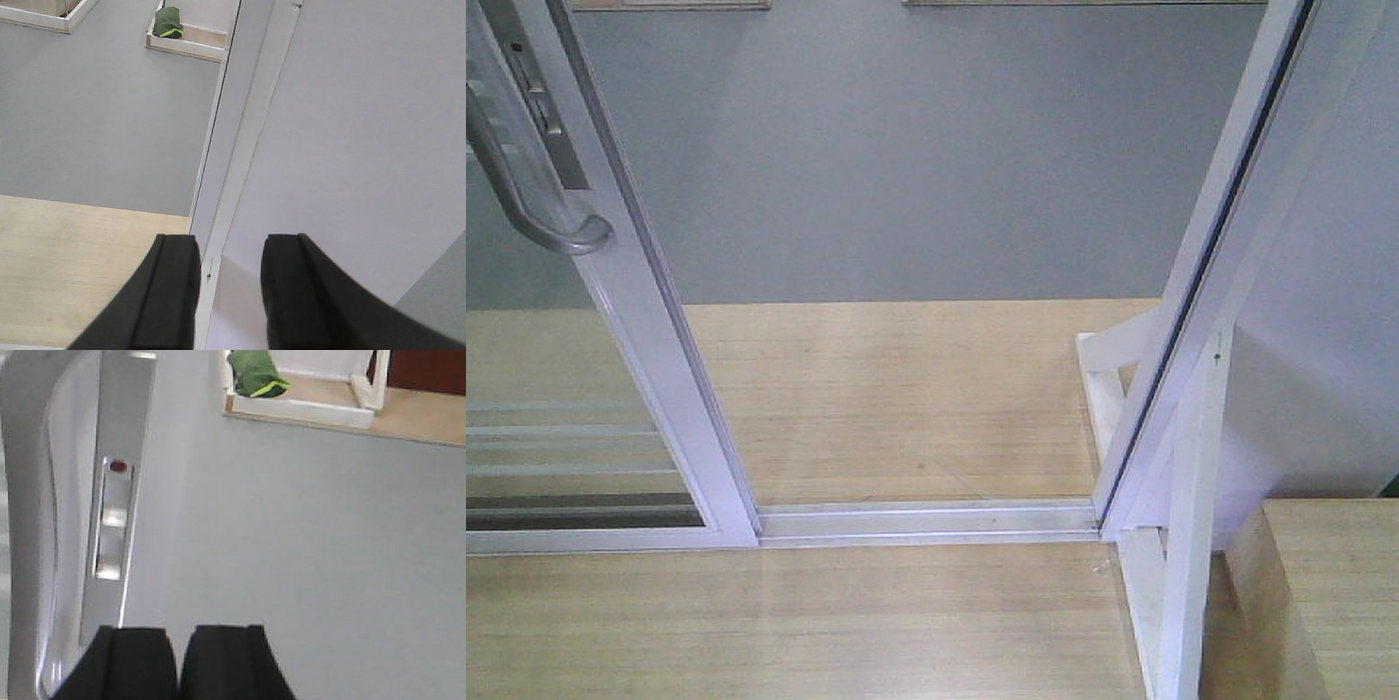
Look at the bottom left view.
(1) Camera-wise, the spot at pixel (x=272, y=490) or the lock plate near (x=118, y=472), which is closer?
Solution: the lock plate near (x=118, y=472)
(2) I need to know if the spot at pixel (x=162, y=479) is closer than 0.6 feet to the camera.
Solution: nope
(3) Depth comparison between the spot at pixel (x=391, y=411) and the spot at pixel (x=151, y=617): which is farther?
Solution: the spot at pixel (x=391, y=411)
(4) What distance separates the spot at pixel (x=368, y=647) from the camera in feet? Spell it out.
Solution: five feet
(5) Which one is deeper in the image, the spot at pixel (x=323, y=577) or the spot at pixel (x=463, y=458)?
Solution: the spot at pixel (x=463, y=458)
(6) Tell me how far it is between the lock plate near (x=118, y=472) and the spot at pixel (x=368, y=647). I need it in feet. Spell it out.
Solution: five feet
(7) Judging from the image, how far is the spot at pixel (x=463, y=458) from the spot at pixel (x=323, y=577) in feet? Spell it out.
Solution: three feet
